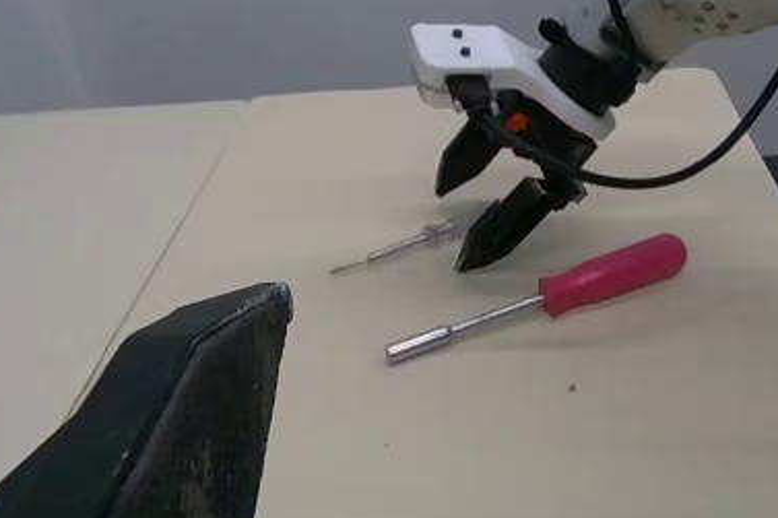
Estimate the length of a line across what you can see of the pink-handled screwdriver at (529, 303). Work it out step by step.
Real size ~ 16.8 cm
Opposite edges: (386, 355), (685, 248)
Apparent size = sqrt((685 - 386)**2 + (355 - 248)**2) = 318 px
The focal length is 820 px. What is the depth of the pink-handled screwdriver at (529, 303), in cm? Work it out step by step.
Distance = focal length * real size / apparent size = 820 * 16.8 / 318 = 43.3 cm
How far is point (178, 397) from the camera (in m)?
0.07
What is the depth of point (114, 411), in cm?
6.6
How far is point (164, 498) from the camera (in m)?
0.06
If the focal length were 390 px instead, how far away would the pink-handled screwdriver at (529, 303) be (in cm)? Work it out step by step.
Distance = focal length * real size / apparent size = 390 * 16.8 / 318 = 20.6 cm
